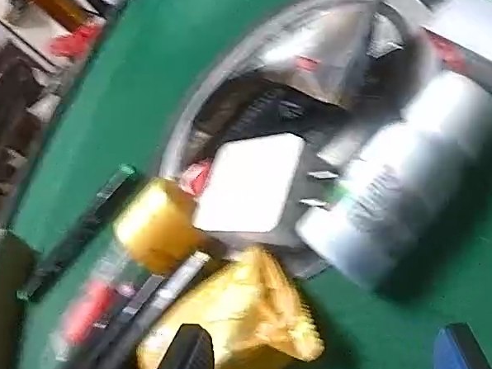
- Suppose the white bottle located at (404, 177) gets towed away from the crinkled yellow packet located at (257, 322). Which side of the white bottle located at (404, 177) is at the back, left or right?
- Left
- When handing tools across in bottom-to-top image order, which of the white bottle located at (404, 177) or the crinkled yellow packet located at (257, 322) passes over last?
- The white bottle
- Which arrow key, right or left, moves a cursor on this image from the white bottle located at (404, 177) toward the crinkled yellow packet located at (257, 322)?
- Left
